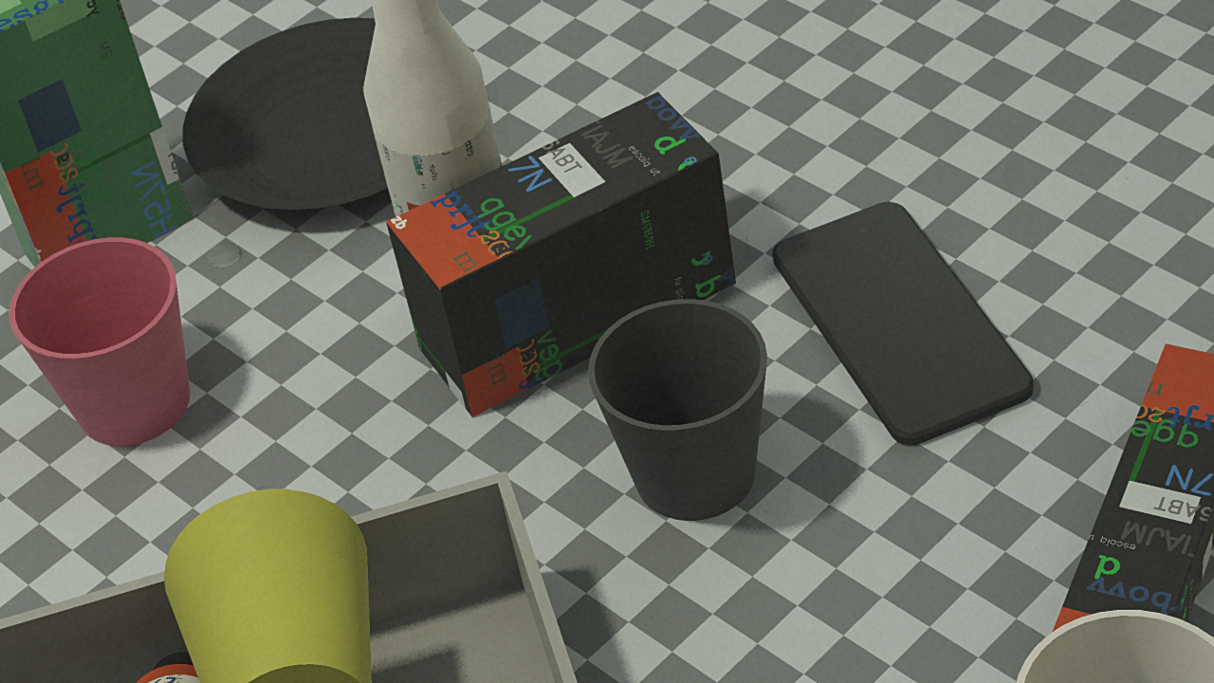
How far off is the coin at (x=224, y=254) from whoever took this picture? It's 141 centimetres away.
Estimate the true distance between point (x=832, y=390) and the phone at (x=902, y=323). Approximately 5 centimetres.
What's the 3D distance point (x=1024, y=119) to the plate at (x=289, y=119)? Roughly 42 centimetres in a straight line.
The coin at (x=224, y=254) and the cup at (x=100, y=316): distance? About 10 centimetres.
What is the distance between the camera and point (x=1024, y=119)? 140 centimetres from the camera.
